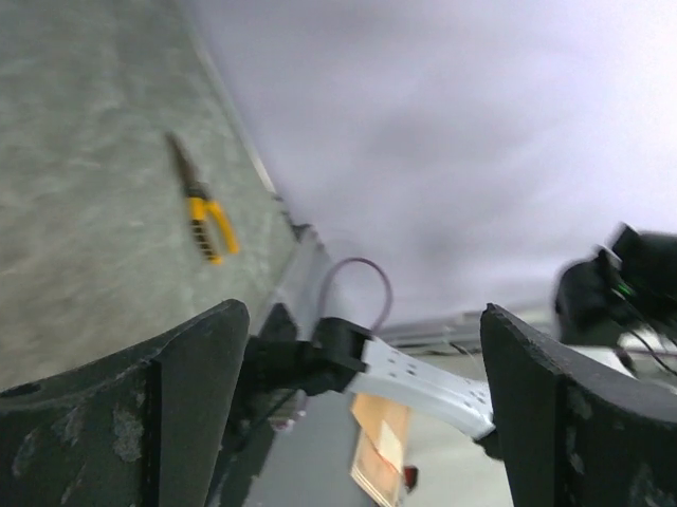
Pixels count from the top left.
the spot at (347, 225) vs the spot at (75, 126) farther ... The spot at (347, 225).
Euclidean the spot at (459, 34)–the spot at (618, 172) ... 322 mm.
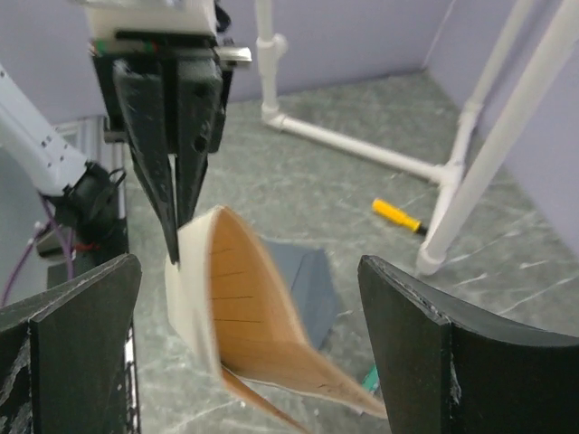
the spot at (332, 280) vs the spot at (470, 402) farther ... The spot at (332, 280).
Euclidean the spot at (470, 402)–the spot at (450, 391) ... 8 mm.
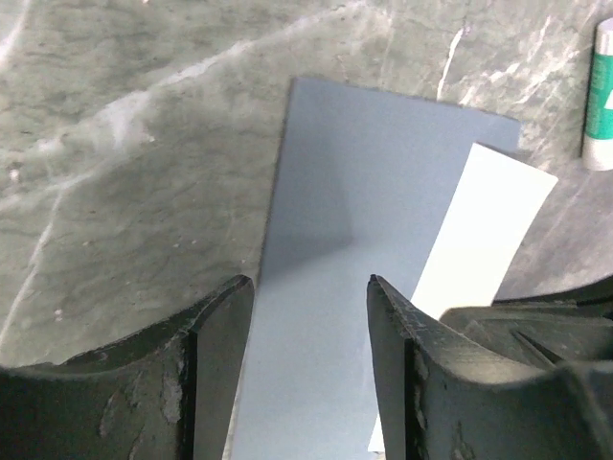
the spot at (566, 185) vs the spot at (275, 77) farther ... The spot at (566, 185).
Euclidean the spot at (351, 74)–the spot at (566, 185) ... 188 mm.
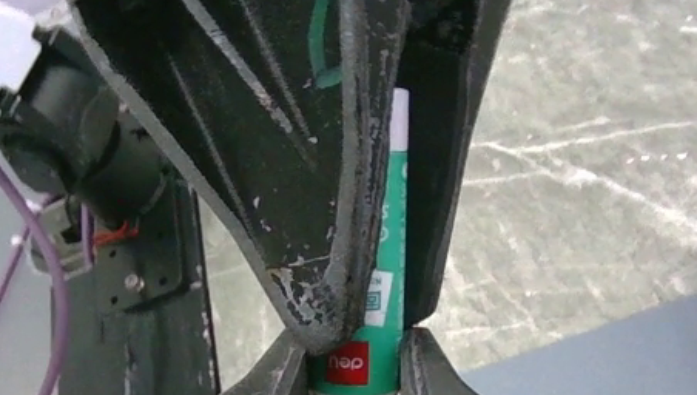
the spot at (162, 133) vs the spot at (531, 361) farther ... The spot at (531, 361).
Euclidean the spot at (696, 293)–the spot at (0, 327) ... 492 mm.
